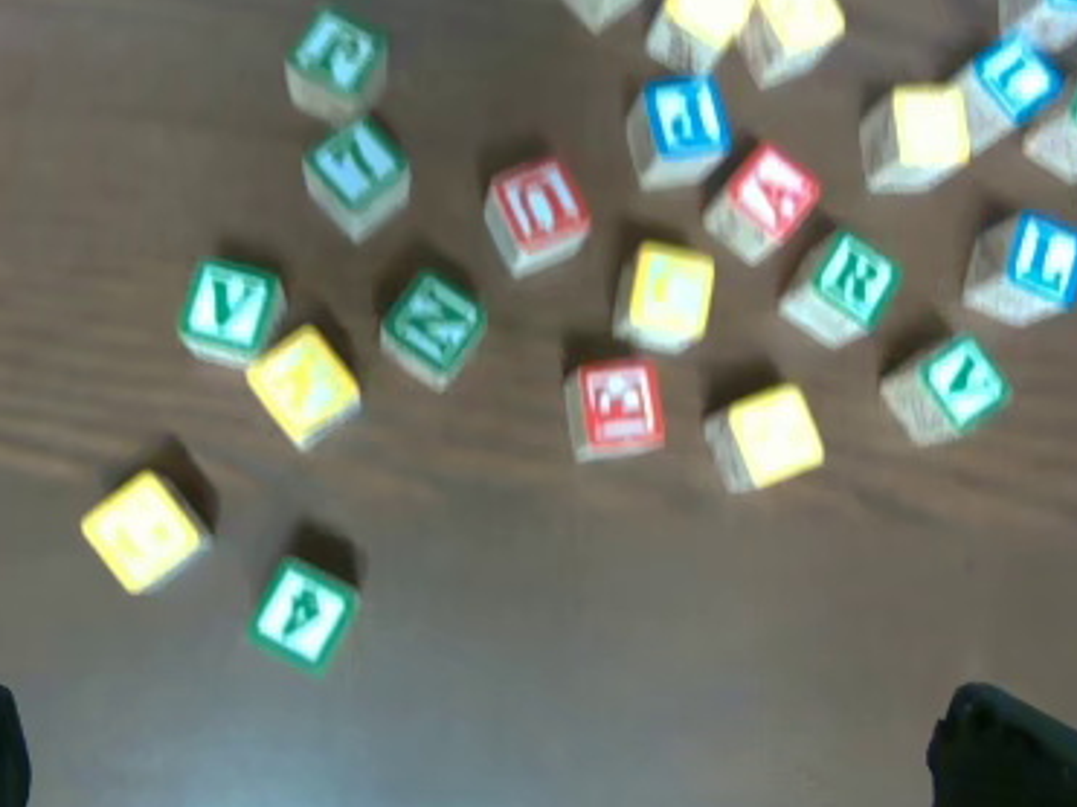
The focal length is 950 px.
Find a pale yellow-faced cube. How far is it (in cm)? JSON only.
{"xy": [706, 10], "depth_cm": 37.8}
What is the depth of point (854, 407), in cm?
38.9
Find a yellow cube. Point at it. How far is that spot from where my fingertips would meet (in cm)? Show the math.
Where the fingertips would meet: at (462, 741), depth ≈ 9.5 cm
Yellow cube: at (300, 378), depth ≈ 33.8 cm
Forward = object depth − fingertip depth = 33.8 − 9.5 = 24.3 cm
Right of the fingertips ≈ -6.0 cm
Down from the fingertips ≈ -4.4 cm
Straight-line distance = √(forward² + right² + down²) = √(24.3² + (-6.0)² + (-4.4)²) = 25.4 cm
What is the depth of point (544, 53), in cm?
40.1
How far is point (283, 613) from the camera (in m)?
0.33
